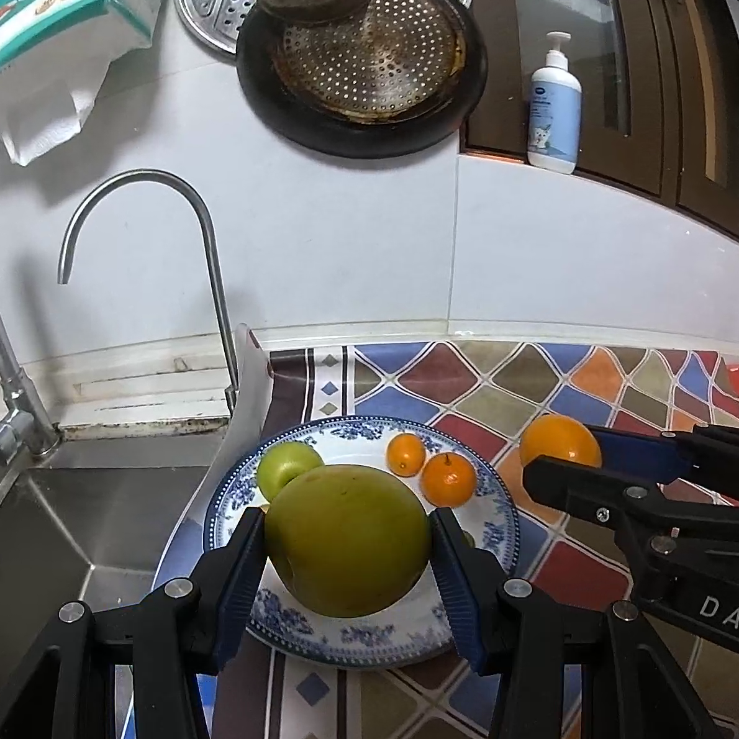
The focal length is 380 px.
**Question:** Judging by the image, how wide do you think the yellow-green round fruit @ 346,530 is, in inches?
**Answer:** 1.8 in

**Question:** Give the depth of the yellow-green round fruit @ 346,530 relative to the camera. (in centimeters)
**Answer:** 9.6 cm

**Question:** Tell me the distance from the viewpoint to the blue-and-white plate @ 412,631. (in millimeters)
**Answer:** 189 mm

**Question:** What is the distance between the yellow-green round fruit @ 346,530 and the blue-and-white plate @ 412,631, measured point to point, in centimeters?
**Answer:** 13.6 cm

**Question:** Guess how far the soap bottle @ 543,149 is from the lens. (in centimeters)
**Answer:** 30.6 cm

